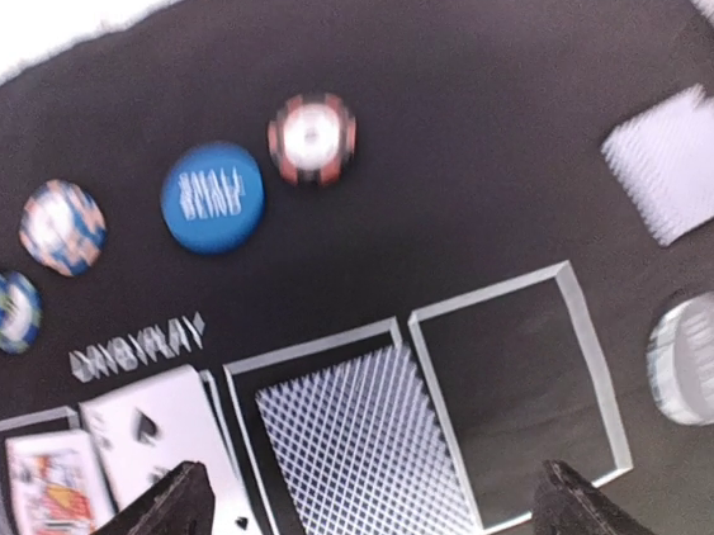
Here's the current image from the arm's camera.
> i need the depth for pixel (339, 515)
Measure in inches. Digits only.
5.8
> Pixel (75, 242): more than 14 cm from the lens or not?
Yes
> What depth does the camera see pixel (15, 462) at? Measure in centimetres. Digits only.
15.4
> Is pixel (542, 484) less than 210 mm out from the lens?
Yes
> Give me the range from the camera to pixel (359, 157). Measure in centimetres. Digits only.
18.6
